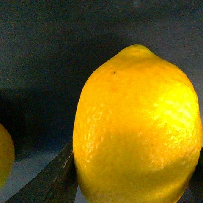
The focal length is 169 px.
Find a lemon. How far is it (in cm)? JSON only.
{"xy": [137, 127], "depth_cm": 6.1}
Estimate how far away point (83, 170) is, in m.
0.07
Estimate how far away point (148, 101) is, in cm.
6.2
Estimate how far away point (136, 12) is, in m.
0.12
